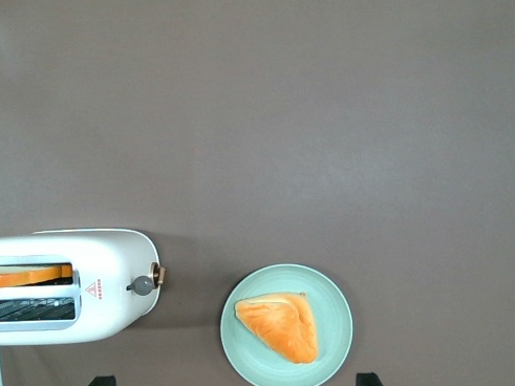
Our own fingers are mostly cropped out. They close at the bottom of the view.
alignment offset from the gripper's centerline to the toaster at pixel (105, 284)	Left 0.18 m / down 0.05 m
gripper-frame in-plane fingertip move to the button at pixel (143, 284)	Left 0.14 m / down 0.05 m
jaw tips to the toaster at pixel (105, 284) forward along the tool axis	0.31 m
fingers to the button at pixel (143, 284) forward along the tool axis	0.33 m
